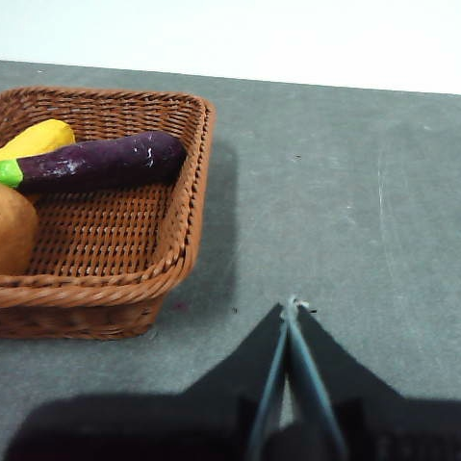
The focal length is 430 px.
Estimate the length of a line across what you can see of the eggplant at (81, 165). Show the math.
Real size: about 3.6 cm
Edge pixels: (78, 143), (85, 190)
Size in pixels = sqrt((85 - 78)^2 + (190 - 143)^2) = 48 px
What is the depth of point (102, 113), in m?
0.420
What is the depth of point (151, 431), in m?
0.052
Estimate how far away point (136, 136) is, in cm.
36.6
